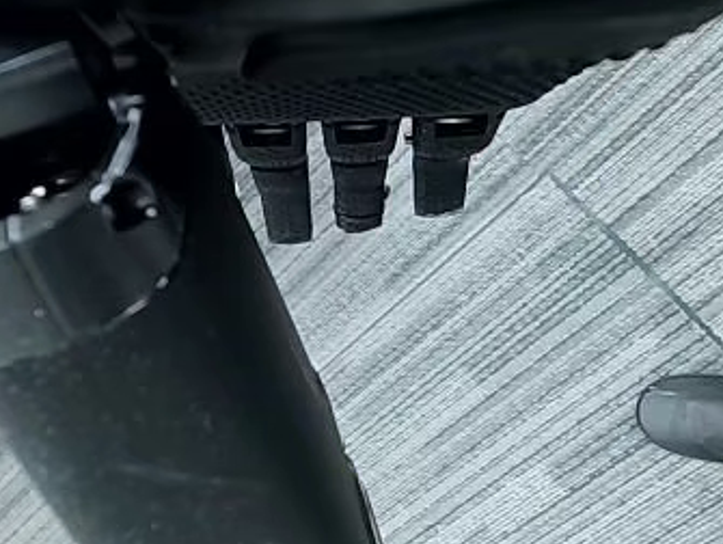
- Where along the depth axis is the point at (521, 441), counting from the camera? Round it. Tell me briefly.
- About 59 cm.
- camera to the point at (460, 33) distance pls
Round it. Tell me briefly.
- 6 cm or so.
- distance the point at (419, 342) and the point at (719, 430)
Round it. Tell me briefly.
- Somewhere around 25 cm.
